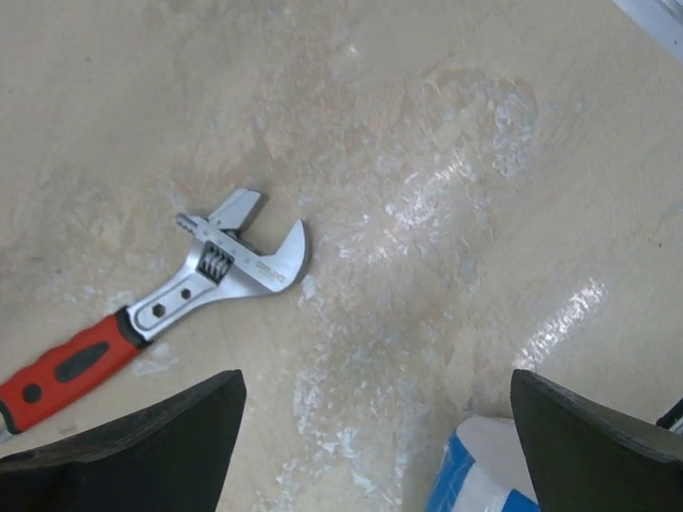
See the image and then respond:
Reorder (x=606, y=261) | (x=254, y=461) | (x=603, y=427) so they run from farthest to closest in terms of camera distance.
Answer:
(x=254, y=461) → (x=606, y=261) → (x=603, y=427)

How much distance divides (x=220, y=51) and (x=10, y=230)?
0.182m

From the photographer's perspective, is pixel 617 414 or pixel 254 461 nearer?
pixel 617 414

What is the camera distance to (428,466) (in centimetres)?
27.9

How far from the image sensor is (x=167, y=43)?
0.304 metres

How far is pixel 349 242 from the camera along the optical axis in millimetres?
286

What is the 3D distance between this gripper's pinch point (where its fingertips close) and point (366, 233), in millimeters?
148

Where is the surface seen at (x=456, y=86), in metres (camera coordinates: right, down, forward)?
(0.069, -0.102, 0.274)

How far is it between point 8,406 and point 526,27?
0.398m

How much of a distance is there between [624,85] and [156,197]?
0.967 ft

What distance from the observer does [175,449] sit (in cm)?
9.7

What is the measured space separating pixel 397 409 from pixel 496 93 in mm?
201

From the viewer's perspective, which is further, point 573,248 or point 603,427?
point 573,248

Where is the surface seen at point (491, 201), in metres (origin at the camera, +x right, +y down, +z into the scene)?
(0.090, -0.033, 0.271)

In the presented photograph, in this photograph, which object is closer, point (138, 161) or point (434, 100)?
point (434, 100)

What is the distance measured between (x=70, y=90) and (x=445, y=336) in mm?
287

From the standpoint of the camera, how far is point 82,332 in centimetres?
30.0

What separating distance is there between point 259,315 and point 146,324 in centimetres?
6.9

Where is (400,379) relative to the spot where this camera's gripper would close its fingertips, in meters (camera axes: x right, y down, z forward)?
(0.026, 0.038, 0.136)

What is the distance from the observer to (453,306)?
27.6 cm

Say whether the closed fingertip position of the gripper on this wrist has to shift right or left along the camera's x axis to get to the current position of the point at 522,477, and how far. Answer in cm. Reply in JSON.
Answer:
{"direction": "right", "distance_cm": 6.5}

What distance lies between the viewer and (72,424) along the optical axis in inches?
12.50

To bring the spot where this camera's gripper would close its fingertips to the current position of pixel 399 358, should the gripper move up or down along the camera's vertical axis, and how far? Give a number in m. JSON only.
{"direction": "down", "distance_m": 0.025}

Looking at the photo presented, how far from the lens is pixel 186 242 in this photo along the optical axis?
11.91 inches

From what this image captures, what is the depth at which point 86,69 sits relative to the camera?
31.3 cm

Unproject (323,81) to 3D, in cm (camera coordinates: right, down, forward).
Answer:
(-1.0, -10.7, 28.7)

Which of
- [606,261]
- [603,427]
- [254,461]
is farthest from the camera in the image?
[254,461]
